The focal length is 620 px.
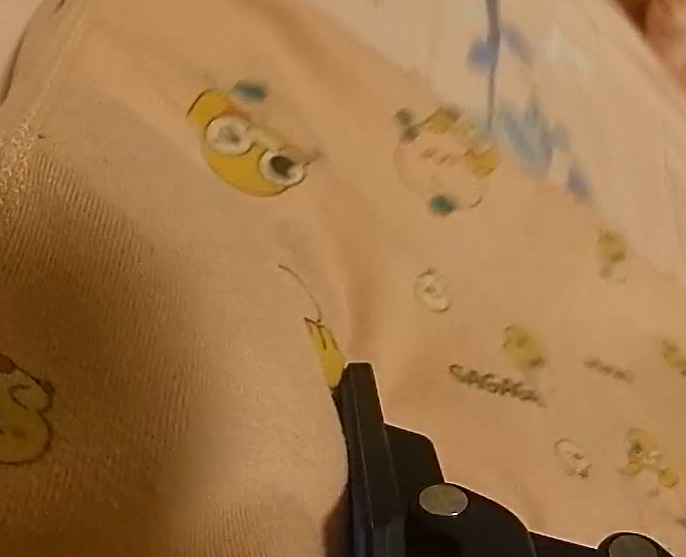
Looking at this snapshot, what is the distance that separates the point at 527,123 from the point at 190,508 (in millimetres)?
275

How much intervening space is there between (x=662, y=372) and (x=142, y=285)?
0.230m

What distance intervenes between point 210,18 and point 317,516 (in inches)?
5.24

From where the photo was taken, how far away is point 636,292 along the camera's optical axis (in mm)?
256

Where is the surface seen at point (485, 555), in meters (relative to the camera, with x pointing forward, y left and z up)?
(0.069, -0.017, -0.034)

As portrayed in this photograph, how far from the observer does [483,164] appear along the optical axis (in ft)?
0.697

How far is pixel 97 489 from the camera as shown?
0.075m

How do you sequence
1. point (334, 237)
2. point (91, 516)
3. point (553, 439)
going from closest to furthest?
point (91, 516) → point (334, 237) → point (553, 439)

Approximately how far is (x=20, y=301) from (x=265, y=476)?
48mm

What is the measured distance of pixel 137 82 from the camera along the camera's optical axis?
13.4 centimetres

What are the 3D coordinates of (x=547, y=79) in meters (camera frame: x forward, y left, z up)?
(0.341, -0.123, 0.116)

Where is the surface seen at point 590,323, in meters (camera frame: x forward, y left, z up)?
(0.220, -0.093, -0.018)

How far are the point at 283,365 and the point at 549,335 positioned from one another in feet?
0.430

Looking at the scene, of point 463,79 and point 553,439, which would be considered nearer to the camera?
point 553,439

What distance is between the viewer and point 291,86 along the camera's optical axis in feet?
0.545

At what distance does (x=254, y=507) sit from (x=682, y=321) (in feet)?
0.904

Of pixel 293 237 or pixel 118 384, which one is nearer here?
pixel 118 384

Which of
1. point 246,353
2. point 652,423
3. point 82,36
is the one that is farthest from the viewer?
point 652,423

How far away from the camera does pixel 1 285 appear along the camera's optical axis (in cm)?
9.0

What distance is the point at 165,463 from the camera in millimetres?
78

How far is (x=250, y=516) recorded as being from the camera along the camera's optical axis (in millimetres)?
75

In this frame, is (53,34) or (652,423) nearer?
(53,34)

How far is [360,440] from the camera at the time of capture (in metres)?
0.090
